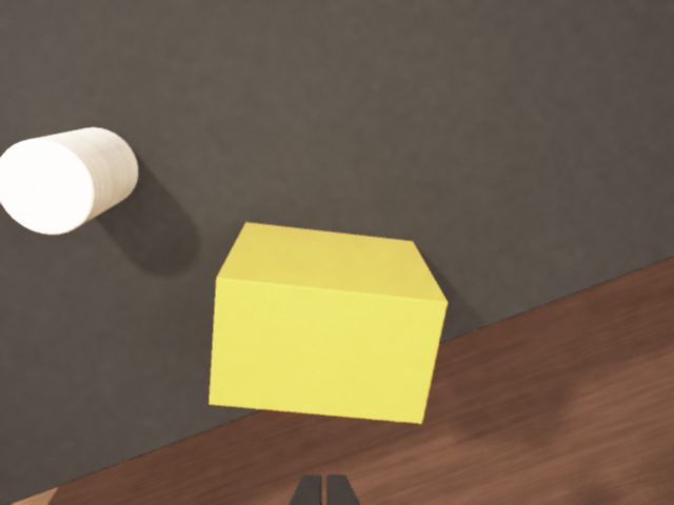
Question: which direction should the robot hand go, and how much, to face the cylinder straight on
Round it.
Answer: Left: 11 centimetres, up: 4 centimetres

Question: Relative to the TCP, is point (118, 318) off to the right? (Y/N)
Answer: N

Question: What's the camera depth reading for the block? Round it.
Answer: 21 centimetres

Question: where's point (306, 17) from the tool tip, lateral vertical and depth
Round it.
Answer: Left: 1 centimetre, up: 11 centimetres, forward: 19 centimetres

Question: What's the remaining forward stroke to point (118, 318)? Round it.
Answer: 19 centimetres

